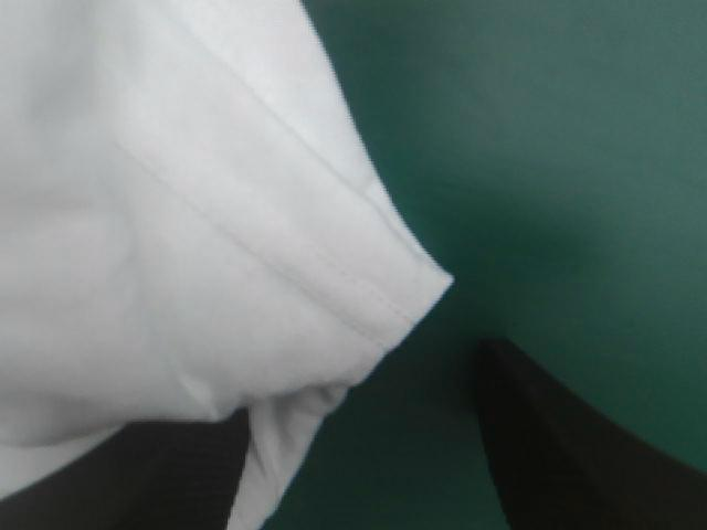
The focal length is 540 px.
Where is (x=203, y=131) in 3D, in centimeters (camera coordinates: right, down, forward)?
(-2.3, -1.7, 8.6)

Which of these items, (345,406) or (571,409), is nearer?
(571,409)

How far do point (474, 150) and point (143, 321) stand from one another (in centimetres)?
6.5

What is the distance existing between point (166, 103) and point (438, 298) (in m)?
0.061

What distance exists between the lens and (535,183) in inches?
4.06

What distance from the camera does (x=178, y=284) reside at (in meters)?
0.088

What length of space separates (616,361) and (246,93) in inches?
3.66

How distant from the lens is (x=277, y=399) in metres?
0.110

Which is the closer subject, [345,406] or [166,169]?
[166,169]

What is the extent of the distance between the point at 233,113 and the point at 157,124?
12 millimetres

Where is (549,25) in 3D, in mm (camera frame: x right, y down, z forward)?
(33, -36, 93)

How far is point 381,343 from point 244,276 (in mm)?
28

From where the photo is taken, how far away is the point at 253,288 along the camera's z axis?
0.295 feet

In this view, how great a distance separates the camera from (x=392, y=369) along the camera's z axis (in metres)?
0.119

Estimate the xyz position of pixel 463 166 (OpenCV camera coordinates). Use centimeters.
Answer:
(2.1, -1.4, 10.2)

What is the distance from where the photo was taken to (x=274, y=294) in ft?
0.299

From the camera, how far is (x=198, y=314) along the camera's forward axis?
8.9cm

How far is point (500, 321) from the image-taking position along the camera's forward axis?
114mm

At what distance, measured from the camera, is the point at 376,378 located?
0.394ft

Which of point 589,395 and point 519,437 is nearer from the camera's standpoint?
point 519,437

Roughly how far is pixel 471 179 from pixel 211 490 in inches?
2.88
